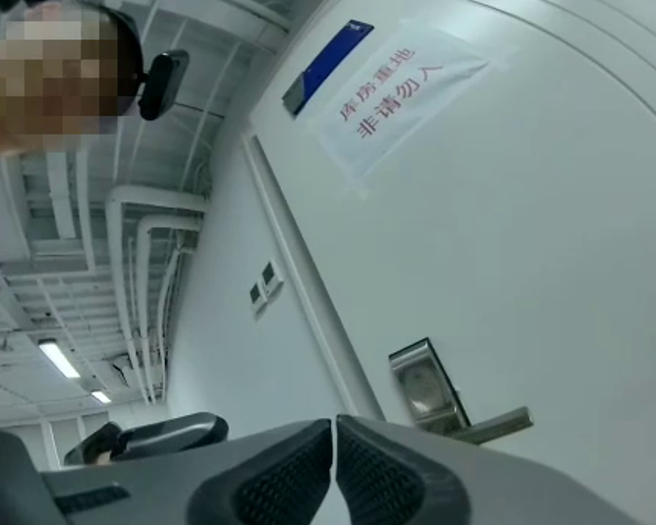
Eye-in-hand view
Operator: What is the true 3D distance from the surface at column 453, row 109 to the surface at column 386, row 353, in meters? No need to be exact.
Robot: 0.39 meters
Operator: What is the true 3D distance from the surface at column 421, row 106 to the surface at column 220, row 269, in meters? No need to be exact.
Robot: 1.01 meters
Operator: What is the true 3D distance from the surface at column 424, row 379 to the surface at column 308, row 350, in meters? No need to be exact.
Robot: 0.33 meters
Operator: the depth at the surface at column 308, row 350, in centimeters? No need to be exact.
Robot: 55 centimeters
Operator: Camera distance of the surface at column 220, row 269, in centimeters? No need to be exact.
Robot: 105 centimeters
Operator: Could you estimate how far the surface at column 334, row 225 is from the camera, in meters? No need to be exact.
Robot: 0.45 meters
